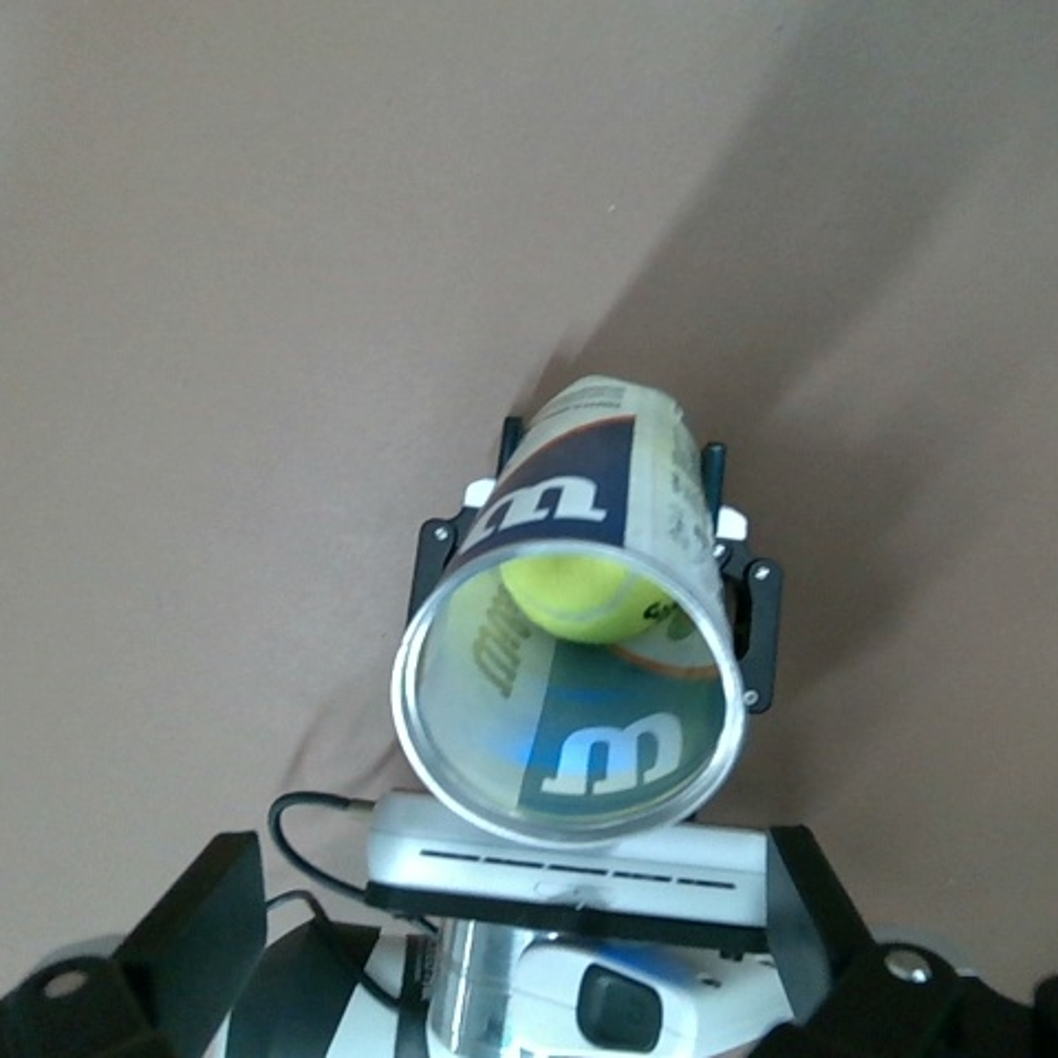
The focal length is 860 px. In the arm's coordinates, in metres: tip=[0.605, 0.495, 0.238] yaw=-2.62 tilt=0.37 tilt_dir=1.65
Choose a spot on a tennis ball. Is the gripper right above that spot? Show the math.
Tennis ball: at (569, 600)
Where the gripper would land: (580, 608)
Error right in the image ≈ -0.003 m
Error up in the image ≈ 0.003 m
Image right, in the arm's axes = (cos(yaw), sin(yaw)) = (cos(-2.62), sin(-2.62)) = (-0.867, -0.498)
Image up, in the arm's axes = (-sin(yaw), cos(yaw)) = (0.498, -0.867)
Move = error right * image right + error up * image up = -0.003 * (-0.867, -0.498) + 0.003 * (0.498, -0.867) = (0.004, -0.001) m
Goal = tip + move = (0.605, 0.495) + (0.004, -0.001) = (0.609, 0.494) m
Length of the move = sqrt(0.004^2 + (-0.001)^2) = 0.004 m
Lined up (within 0.02 m)? 0.004 < 0.02, so yes
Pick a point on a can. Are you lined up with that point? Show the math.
Can: at (558, 743)
Where the gripper would land: (580, 608)
Error right in the image ≈ -0.001 m
Error up in the image ≈ -0.021 m
Image right, in the arm's axes = (cos(yaw), sin(yaw)) = (cos(-2.62), sin(-2.62)) = (-0.867, -0.498)
Image up, in the arm's axes = (-sin(yaw), cos(yaw)) = (0.498, -0.867)
Move = error right * image right + error up * image up = -0.001 * (-0.867, -0.498) + (-0.021) * (0.498, -0.867) = (-0.010, 0.019) m
Goal = tip + move = (0.605, 0.495) + (-0.010, 0.019) = (0.595, 0.514) m
Length of the move = sqrt((-0.010)^2 + 0.019^2) = 0.021 m
Lined up (within 0.02 m)? 0.021 >= 0.02, so no
